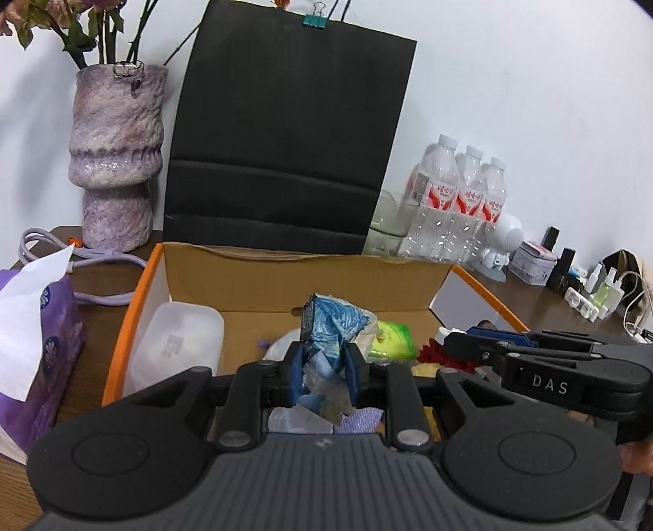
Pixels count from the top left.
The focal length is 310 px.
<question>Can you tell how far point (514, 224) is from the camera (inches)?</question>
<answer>19.9 inches</answer>
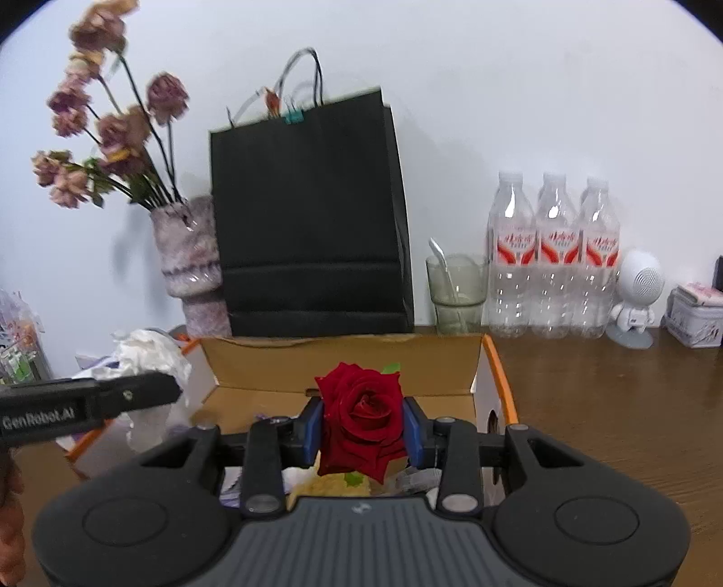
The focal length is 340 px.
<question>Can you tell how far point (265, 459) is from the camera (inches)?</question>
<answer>2.8 inches</answer>
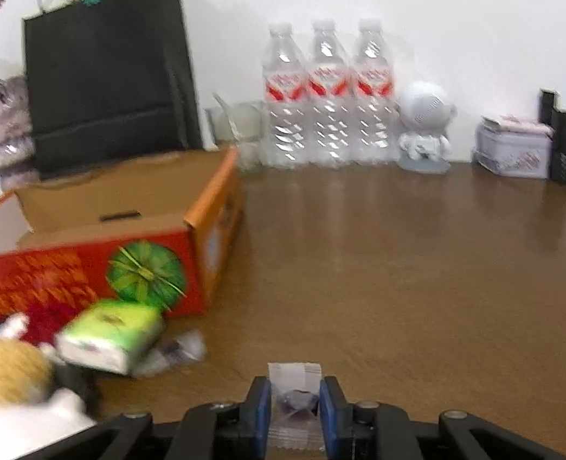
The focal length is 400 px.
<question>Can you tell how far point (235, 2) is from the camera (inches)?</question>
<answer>21.6 inches</answer>
